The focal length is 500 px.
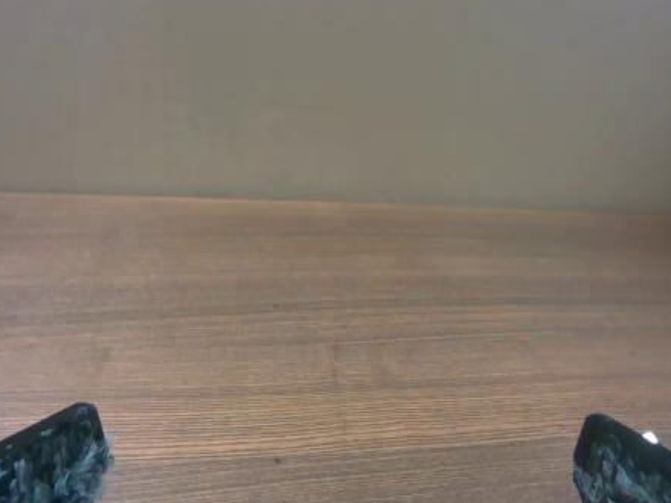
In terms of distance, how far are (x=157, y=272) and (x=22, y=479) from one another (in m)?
0.399

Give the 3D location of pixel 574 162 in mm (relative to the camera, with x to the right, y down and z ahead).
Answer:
(325, -121, 664)

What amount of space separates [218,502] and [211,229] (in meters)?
0.321

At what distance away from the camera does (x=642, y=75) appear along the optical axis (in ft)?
2.017

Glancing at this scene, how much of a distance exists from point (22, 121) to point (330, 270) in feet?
1.242

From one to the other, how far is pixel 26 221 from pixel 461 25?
51.3 centimetres

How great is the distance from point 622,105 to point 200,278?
0.570 meters

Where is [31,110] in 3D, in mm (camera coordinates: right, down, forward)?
(-329, -153, 541)

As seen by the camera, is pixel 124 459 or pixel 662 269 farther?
pixel 662 269

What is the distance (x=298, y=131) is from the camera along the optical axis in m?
0.594

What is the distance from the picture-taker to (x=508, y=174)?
0.660 metres

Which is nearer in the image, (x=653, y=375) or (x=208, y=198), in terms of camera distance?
(x=653, y=375)

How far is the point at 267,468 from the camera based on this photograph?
0.285m

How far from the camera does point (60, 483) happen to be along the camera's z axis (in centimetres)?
8.2

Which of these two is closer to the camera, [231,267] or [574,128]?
[231,267]

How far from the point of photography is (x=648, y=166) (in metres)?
0.685

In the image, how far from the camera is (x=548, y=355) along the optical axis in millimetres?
400

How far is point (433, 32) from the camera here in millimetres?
558

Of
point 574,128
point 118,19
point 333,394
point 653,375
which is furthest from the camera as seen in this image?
point 574,128

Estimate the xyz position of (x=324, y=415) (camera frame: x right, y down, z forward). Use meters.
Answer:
(-0.007, 0.108, 0.324)

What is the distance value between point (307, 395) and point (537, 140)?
0.481 meters

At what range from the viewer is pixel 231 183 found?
615 mm

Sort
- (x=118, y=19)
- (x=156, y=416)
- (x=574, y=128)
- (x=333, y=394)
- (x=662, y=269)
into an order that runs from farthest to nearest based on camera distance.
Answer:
(x=574, y=128), (x=662, y=269), (x=118, y=19), (x=333, y=394), (x=156, y=416)
